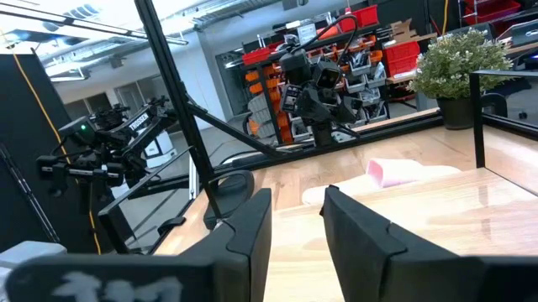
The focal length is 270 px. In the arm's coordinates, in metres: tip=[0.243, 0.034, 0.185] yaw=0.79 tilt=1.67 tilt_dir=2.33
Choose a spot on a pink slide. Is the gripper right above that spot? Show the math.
Pink slide: pixel (389, 172)
Where the gripper would land: below the image
Error right in the image ≈ 0.143 m
Error up in the image ≈ 0.302 m
Image right, in the arm's axes = (cos(yaw), sin(yaw)) = (cos(0.79), sin(0.79)) = (0.704, 0.710)
Image up, in the arm's axes = (-sin(yaw), cos(yaw)) = (-0.710, 0.704)
Move = error right × image right + error up × image up = 0.143 × (0.704, 0.710) + 0.302 × (-0.710, 0.704) = (-0.114, 0.314) m
New position = tip + move = (0.243, 0.034) + (-0.114, 0.314) = (0.129, 0.348) m
Length of the move = √((-0.114)² + 0.314²) = 0.334 m
Lined up (within 0.02 m)? 0.334 ≥ 0.02, so no
